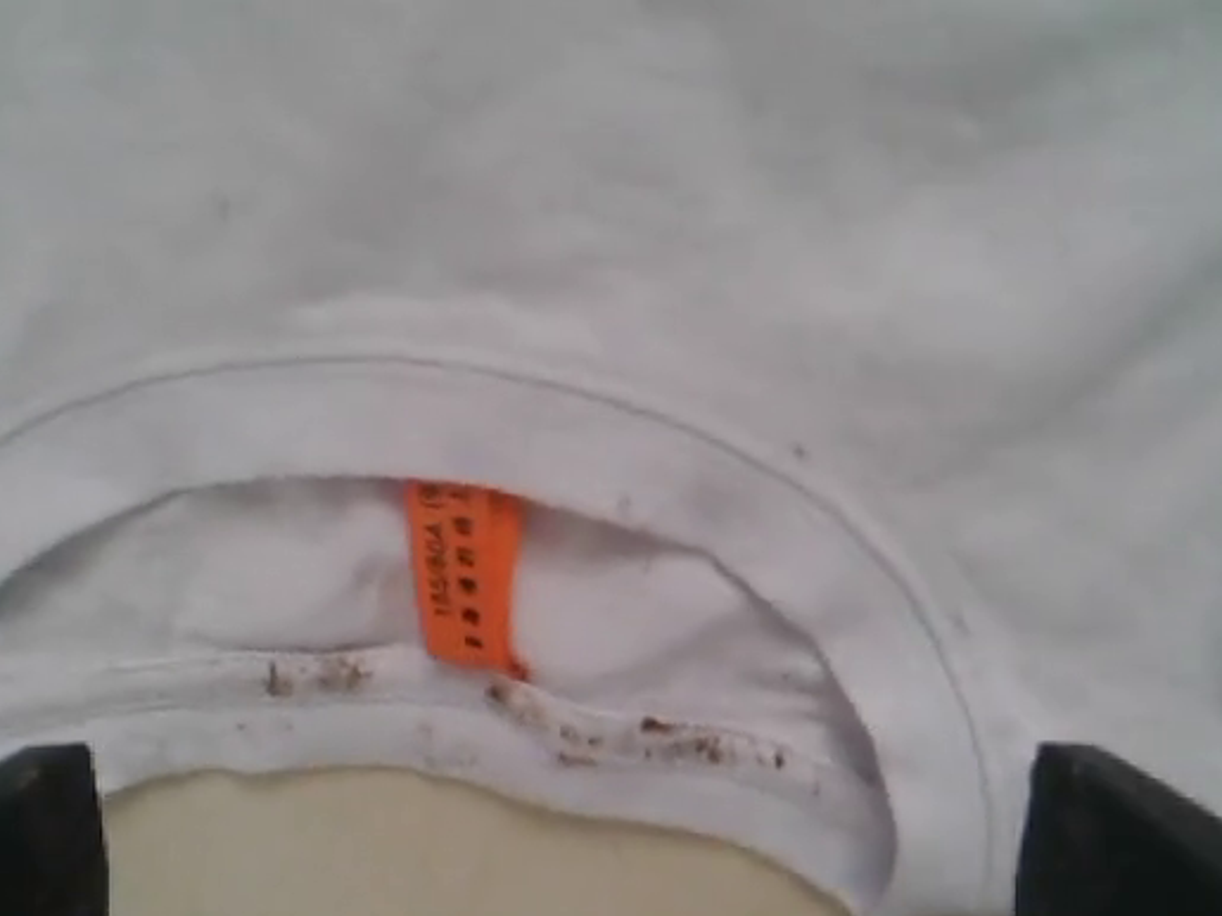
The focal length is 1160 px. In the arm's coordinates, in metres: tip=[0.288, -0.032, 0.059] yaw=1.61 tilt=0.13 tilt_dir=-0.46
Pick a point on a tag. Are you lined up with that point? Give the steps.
Tag: pixel (468, 577)
Where the gripper would land: (594, 510)
Error right in the picture ≈ -0.019 m
Error up in the picture ≈ -0.011 m
Picture right, in the arm's axes = (cos(yaw), sin(yaw)) = (cos(1.61), sin(1.61)) = (-0.039, 0.999)
Picture up, in the arm's axes = (-sin(yaw), cos(yaw)) = (-0.999, -0.039)
Move = error right × picture right + error up × picture up = -0.019 × (-0.039, 0.999) + (-0.011) × (-0.999, -0.039) = (0.012, -0.019) m
New position = tip + move = (0.288, -0.032) + (0.012, -0.019) = (0.300, -0.051) m
Distance to move = √(0.012² + (-0.019)²) = 0.022 m
Lined up (within 0.02 m)? 0.022 ≥ 0.02, so no
